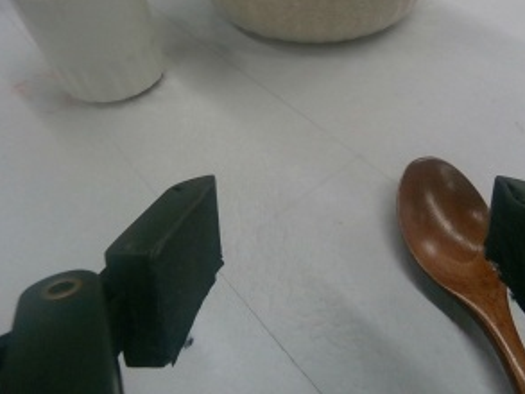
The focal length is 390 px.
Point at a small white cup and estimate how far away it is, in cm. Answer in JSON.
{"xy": [79, 2], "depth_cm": 18.4}
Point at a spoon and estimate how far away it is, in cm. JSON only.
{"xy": [443, 215], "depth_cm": 16.5}
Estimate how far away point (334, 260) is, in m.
0.168
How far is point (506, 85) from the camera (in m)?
0.249
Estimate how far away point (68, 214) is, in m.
0.183
